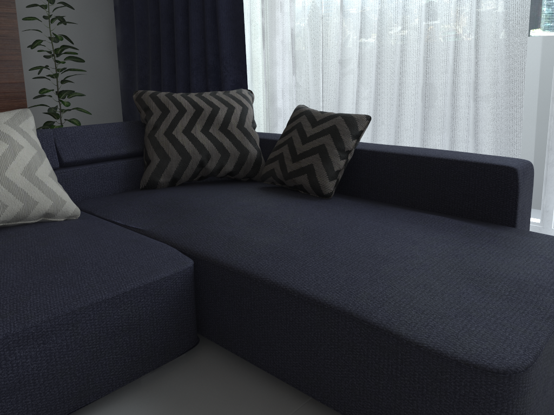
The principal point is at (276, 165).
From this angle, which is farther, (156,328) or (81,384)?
(156,328)

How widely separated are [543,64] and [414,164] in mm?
870

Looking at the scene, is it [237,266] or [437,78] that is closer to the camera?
[237,266]

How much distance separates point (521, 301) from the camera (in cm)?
108

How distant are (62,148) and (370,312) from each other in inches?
58.4

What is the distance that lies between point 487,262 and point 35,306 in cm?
112

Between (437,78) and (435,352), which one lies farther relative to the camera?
(437,78)

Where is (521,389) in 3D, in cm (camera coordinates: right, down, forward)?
(44, 40, 86)

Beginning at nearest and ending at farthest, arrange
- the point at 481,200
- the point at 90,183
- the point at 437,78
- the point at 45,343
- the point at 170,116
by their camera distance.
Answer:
the point at 45,343, the point at 481,200, the point at 90,183, the point at 170,116, the point at 437,78

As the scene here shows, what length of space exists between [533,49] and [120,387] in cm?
211

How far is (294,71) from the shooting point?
2917 millimetres

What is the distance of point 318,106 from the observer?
288cm

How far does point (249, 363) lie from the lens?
4.46 ft

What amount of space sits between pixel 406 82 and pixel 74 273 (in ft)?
6.09

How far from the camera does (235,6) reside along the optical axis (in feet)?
10.4

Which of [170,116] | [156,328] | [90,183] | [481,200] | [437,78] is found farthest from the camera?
[437,78]

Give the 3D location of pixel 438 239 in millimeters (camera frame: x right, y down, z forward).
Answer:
(476, 221, 1408)

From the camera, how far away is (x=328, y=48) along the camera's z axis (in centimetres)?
277

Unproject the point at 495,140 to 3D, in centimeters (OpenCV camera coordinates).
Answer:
(102, -12, 223)

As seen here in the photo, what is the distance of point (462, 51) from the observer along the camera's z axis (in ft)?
7.41

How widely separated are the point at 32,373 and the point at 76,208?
75 centimetres

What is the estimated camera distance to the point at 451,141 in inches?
92.1

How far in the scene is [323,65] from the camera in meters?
2.80
